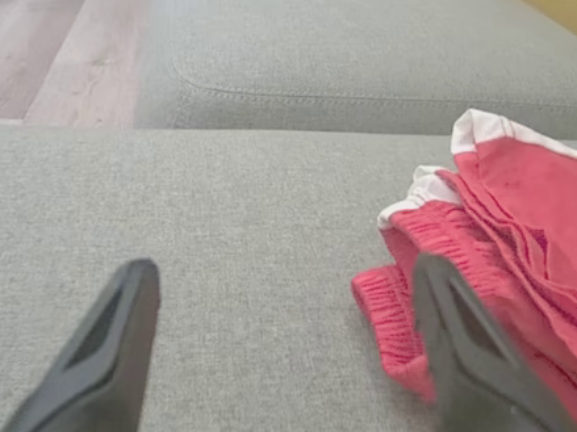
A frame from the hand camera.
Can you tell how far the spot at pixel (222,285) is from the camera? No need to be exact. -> Somewhere near 29 centimetres.
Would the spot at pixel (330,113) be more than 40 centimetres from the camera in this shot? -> Yes
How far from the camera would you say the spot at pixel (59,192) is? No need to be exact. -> About 35 centimetres.
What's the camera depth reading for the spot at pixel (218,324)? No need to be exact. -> Depth: 26 centimetres.
